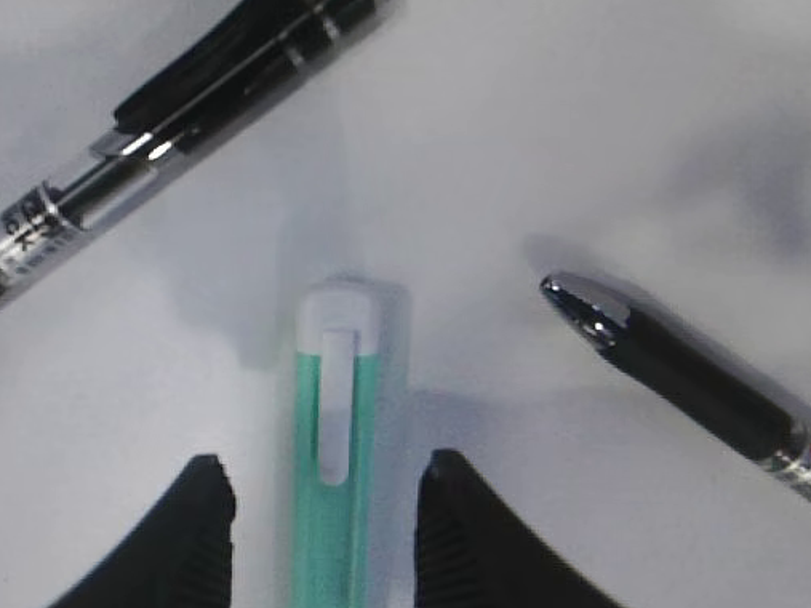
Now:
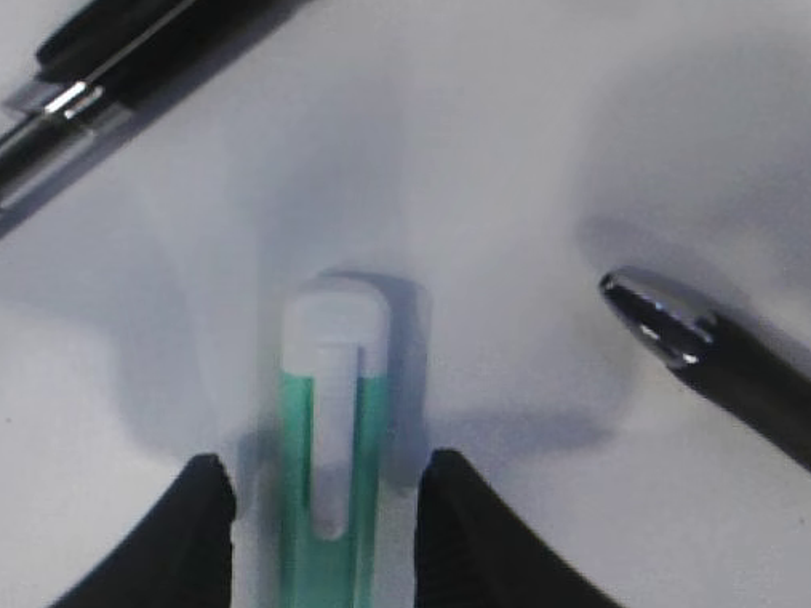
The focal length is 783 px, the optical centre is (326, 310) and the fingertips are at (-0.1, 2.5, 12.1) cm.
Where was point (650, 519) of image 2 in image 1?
[591, 479]
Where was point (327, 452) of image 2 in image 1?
[331, 413]
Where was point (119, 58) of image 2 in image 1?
[178, 115]
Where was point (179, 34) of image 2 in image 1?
[222, 97]
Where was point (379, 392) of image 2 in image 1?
[371, 367]
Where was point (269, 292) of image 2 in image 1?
[285, 294]
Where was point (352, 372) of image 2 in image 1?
[350, 351]
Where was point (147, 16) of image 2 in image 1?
[201, 82]
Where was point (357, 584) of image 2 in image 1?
[356, 526]
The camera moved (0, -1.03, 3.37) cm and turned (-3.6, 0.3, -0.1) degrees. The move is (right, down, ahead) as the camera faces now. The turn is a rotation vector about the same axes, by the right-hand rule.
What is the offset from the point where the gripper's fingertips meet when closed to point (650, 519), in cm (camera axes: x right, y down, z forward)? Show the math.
Match in image 1: (591, 479)
Lens distortion: small
Corrected for the turn = (591, 479) rotated by (3.6, -0.3, 0.1) degrees = (583, 428)
Parallax in y = 428 - 519 = -91 px
Pixels from centre = 428 - 310 = 118 px
Depth = (focal length * move down - pixels from centre * move ahead) / parallax = (783 * (-1.03) - 118 * 3.37) / (-91) = (-806.49 - 397.66) / (-91) = -1204.15 / (-91) = 13.2 cm
Right of the camera = (x - centre x) * depth / focal length = (650 - 326) * 13.2 / 783 = 5.5 cm
Down from the camera = (y - centre y) * depth / focal length = (519 - 310) * 13.2 / 783 = 3.5 cm
Offset = (right, down, depth) - fingertips = (5.5, 3.5, 13.2) - (-0.1, 2.5, 12.1) = (5.6, 1.0, 1.1) cm
Between the fingers? no
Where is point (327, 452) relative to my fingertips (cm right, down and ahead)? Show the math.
Match in image 1: (331, 413)
Lens distortion: small
Corrected for the turn = (331, 413) rotated by (3.6, -0.3, 0.1) degrees = (327, 363)
Parallax in y = 363 - 452 = -89 px
Pixels from centre = 363 - 310 = 53 px
Depth = (focal length * move down - pixels from centre * move ahead) / parallax = (783 * (-1.03) - 53 * 3.37) / (-89) = (-806.49 - 178.61) / (-89) = -985.1 / (-89) = 11.1 cm
Right of the camera = (x - centre x) * depth / focal length = (327 - 326) * 11.1 / 783 = 0.0 cm
Down from the camera = (y - centre y) * depth / focal length = (452 - 310) * 11.1 / 783 = 2.0 cm
Offset = (right, down, depth) - fingertips = (0.0, 2.0, 11.1) - (-0.1, 2.5, 12.1) = (0.1, -0.5, -1.0) cm
Between the fingers? yes
